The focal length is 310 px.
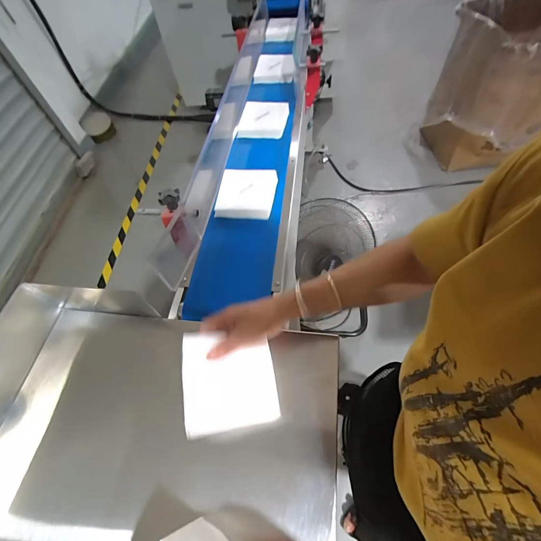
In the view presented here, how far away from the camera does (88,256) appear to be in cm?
212.5

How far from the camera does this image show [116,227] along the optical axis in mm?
2232

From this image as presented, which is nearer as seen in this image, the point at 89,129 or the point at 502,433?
the point at 502,433

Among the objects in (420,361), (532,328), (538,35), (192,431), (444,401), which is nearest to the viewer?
(532,328)

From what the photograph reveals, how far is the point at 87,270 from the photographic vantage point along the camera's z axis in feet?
6.962

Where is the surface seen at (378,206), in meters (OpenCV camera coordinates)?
(0.605, -0.362, 1.719)

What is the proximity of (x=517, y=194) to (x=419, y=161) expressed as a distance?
1938mm

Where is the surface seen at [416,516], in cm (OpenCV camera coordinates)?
(13.1, 22.1, 28.1)

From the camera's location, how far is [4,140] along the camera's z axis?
5.413ft

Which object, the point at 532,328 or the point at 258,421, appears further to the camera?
the point at 258,421

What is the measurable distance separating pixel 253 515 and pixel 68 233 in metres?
2.057

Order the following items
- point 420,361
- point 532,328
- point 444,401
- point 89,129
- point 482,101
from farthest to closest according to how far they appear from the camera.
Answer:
point 89,129 → point 482,101 → point 420,361 → point 444,401 → point 532,328

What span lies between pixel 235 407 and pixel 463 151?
1.901m

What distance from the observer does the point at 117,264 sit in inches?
63.23

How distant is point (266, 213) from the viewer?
2.063ft

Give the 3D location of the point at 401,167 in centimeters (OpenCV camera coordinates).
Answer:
(79.9, -63.5, 187.8)

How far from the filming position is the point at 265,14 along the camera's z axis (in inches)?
42.04

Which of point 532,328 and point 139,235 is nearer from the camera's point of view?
point 532,328

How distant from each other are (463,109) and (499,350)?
5.457 ft

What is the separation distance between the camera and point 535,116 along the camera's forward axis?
142.5cm

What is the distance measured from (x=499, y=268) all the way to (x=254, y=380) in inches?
12.54

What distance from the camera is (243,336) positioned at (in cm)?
41.7

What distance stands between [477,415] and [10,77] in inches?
90.61
